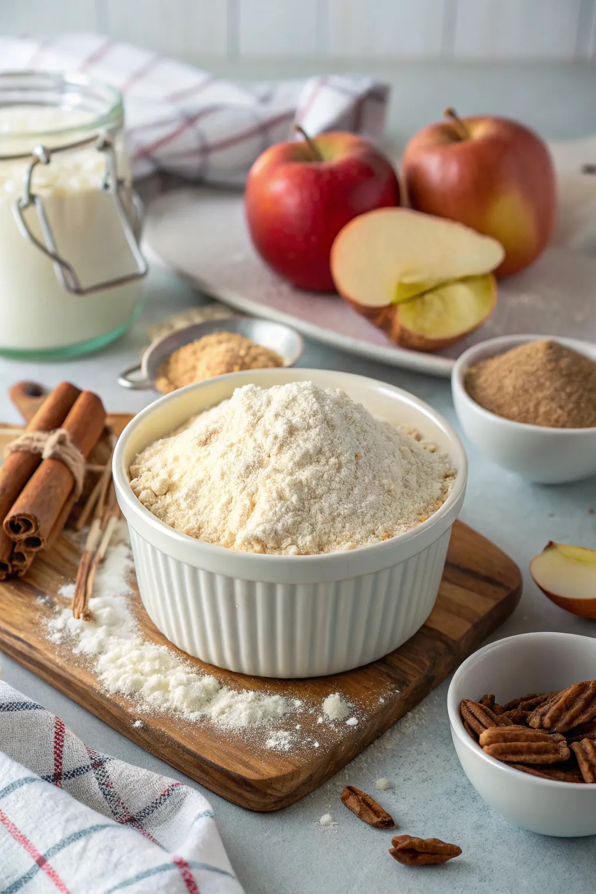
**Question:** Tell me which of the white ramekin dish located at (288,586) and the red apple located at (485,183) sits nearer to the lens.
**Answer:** Going with the white ramekin dish.

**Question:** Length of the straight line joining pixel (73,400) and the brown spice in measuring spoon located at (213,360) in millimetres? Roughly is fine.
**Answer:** The distance is about 64 millimeters.

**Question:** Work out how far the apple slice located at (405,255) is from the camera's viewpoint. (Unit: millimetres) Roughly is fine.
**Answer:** About 687 millimeters.

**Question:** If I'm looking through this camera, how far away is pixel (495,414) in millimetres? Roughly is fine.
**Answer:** I'd estimate 601 millimeters.

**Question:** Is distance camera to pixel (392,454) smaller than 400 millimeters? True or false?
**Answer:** false

